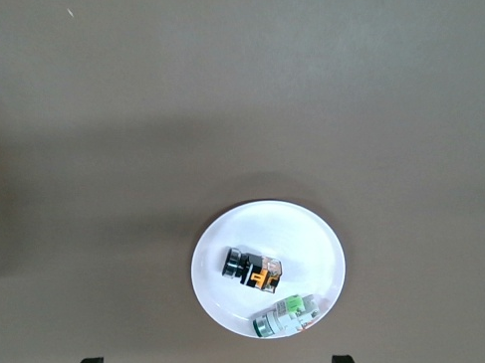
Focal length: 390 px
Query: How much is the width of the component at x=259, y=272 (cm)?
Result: 3.7 centimetres
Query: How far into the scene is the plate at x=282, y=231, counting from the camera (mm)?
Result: 458 millimetres
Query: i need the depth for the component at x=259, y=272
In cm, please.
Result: 44.1 centimetres
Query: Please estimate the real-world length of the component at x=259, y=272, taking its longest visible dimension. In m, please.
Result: 0.065 metres
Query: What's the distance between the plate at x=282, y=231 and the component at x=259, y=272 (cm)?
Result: 5.7 centimetres
